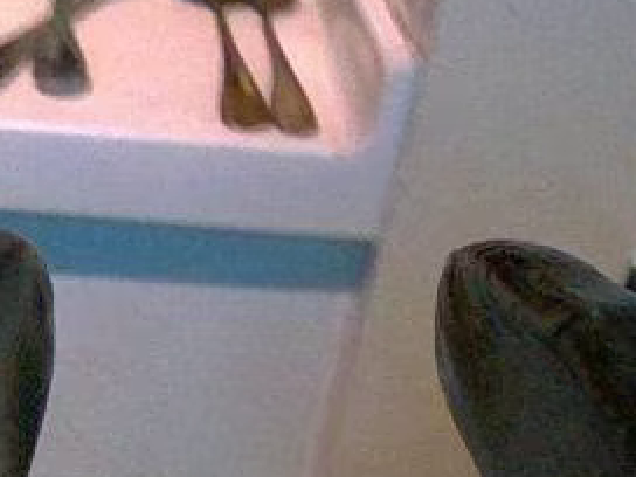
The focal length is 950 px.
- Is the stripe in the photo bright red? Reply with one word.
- No
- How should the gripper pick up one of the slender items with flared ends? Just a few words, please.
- Gently pinch its narrow part.
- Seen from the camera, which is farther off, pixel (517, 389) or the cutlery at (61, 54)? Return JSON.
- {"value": "cutlery at (61, 54)"}
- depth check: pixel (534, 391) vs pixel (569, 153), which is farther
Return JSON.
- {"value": "pixel (569, 153)"}
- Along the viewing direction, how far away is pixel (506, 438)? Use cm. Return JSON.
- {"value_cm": 9.3}
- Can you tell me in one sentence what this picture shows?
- Two dark gripper fingers reach toward a pale surface with a blue stripe, beyond which a pinkish-white area holds a few slender items with flared ends that look like cutlery handles.
